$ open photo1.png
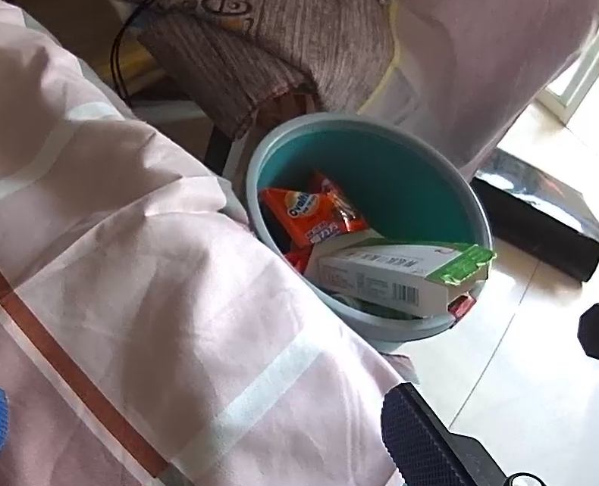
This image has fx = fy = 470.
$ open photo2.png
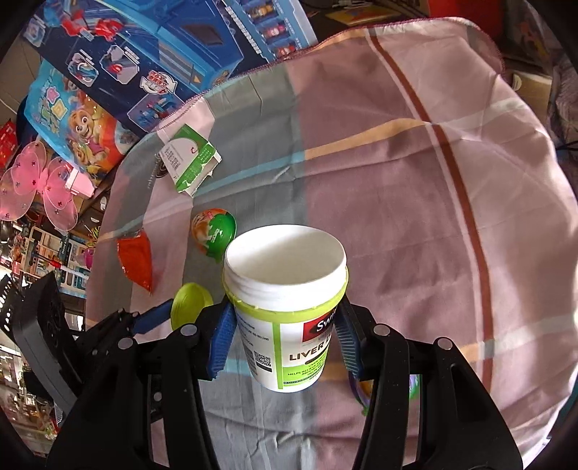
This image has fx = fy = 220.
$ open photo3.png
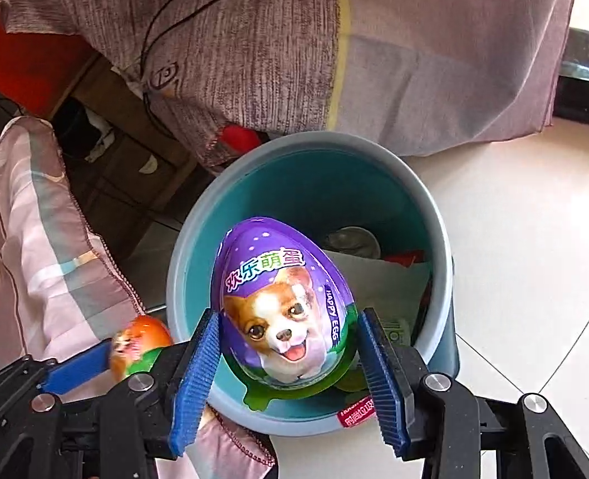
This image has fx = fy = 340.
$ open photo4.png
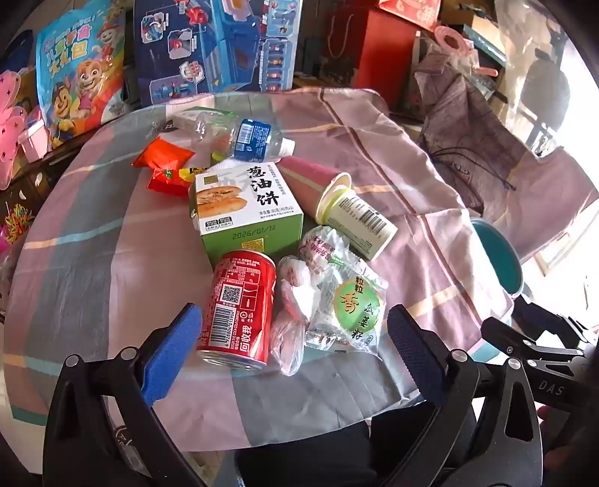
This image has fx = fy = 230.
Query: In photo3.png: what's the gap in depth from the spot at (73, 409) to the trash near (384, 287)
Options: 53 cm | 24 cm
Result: 24 cm
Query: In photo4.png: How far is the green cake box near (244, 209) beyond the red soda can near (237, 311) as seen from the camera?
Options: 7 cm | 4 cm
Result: 4 cm
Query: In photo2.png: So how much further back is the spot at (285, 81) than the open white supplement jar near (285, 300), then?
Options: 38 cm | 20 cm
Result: 20 cm
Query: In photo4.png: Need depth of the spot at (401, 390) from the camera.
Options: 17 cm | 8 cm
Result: 17 cm
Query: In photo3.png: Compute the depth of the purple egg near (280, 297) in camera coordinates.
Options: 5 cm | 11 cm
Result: 11 cm
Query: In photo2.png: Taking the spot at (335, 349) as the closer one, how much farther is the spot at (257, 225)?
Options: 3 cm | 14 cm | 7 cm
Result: 7 cm
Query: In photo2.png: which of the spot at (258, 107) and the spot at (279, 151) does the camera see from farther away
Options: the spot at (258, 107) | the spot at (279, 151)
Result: the spot at (258, 107)
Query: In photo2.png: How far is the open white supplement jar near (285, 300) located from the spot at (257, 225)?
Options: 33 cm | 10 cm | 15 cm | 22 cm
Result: 15 cm
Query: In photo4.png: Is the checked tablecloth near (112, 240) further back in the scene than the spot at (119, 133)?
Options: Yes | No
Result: No
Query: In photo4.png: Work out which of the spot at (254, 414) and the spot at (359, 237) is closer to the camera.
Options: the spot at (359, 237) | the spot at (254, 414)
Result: the spot at (254, 414)
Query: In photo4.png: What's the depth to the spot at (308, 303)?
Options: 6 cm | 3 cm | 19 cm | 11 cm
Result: 19 cm
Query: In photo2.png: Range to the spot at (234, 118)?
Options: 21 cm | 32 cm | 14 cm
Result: 32 cm
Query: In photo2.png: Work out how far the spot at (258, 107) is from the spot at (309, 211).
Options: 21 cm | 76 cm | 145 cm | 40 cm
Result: 21 cm
